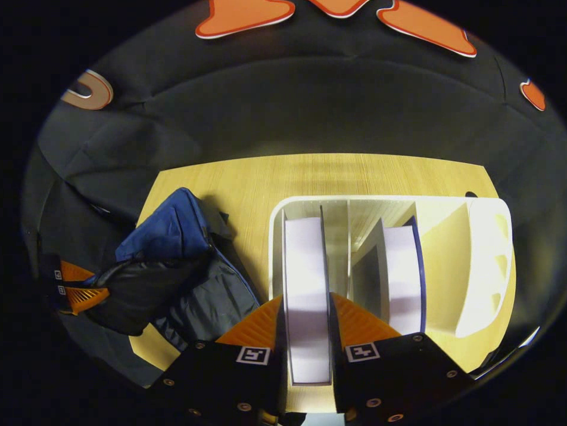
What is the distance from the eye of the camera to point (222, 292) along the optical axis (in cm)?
32.3

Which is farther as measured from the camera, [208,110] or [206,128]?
[206,128]

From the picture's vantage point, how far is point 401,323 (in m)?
0.096

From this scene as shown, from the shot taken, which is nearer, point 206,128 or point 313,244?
point 313,244

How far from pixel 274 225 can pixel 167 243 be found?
0.244 m

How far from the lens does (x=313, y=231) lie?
152 millimetres

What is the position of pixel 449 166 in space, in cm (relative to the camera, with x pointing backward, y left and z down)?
(-36.2, -44.6, -15.1)

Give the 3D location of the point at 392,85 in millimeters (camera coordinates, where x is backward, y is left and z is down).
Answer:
(-195, -160, -226)

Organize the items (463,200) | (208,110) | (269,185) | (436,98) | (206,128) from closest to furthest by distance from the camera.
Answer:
(463,200) → (436,98) → (208,110) → (206,128) → (269,185)

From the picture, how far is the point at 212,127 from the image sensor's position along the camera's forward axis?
355mm

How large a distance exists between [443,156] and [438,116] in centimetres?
18.8

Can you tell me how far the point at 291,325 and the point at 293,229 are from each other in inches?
3.35

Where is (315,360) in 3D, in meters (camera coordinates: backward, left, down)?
(-0.095, -0.019, 0.116)

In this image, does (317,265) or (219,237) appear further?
(219,237)

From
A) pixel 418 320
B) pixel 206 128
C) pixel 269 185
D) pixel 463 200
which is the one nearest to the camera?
pixel 418 320

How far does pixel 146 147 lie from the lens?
0.373m

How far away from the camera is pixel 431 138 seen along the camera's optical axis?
11.94 inches

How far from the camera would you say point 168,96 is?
0.766 ft

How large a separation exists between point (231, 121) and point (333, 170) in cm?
25.8

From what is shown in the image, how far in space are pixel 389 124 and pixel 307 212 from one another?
10.82 inches

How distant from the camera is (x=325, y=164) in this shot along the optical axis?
439mm

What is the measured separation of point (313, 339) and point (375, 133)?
0.407 meters

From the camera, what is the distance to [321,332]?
0.106 m
